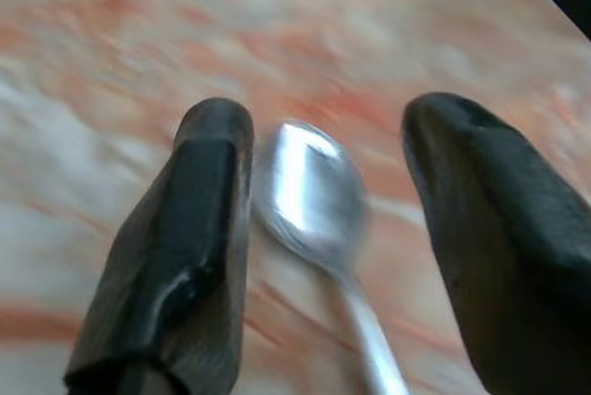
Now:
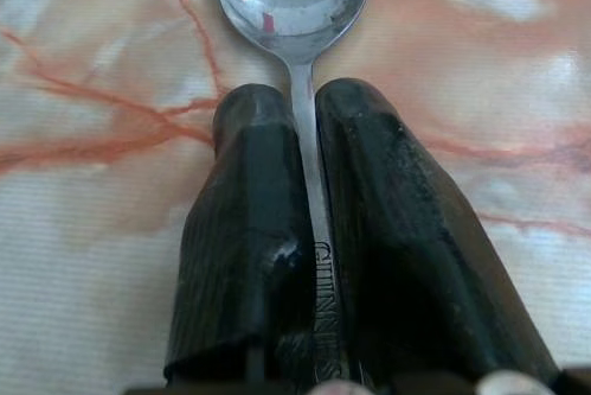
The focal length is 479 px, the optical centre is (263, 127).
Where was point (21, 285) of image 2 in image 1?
out of view
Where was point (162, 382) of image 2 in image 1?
on the gripper
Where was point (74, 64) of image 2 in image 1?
hidden
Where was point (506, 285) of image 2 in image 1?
on the gripper
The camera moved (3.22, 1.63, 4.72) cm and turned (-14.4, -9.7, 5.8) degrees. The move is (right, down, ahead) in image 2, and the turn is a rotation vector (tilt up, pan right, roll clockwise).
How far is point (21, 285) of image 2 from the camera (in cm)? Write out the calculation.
Same point in image 1: out of view, so can't triangulate
Estimated depth ≈ 9.4 cm
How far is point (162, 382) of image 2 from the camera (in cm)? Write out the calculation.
Same point in image 1: it moves with the camera, so can't triangulate
Estimated depth ≈ 8.1 cm
